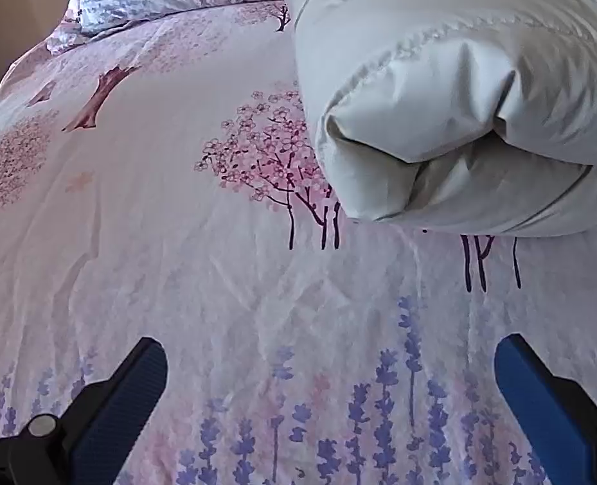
Does the camera see the spot at (515, 278) from a shorter distance than the spot at (592, 26)?
=> No.
Checking: how far is the spot at (570, 183) from my camera right now?
=> Maybe 14.1cm.
i need the depth for the spot at (482, 284)
=> It's about 17.4cm away.
How far is it from the spot at (332, 175) over to the spot at (482, 284)?
=> Close to 9.8cm.
Distance from camera to the spot at (332, 175): does it exceed 20cm?
=> No.
How much greater is the camera distance to the spot at (517, 300) than to the spot at (441, 162)?
=> The spot at (517, 300) is 3.5cm farther back.
Give an estimate of the distance between the spot at (517, 300) and the spot at (592, 26).
=> About 12.8cm apart.
